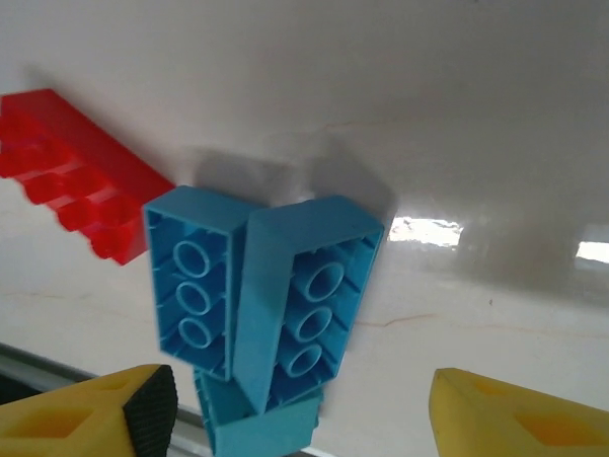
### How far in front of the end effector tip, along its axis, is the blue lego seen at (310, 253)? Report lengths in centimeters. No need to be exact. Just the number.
2

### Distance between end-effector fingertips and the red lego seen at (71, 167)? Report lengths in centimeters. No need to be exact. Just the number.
11

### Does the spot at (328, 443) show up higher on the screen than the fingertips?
no

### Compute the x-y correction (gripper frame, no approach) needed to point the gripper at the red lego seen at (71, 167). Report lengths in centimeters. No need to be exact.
8 to the left / 3 up

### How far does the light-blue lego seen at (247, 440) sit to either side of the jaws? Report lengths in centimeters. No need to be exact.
2 to the left

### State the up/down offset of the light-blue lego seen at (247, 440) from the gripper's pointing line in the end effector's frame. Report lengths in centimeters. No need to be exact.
5 down

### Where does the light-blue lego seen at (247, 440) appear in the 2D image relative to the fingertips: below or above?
below

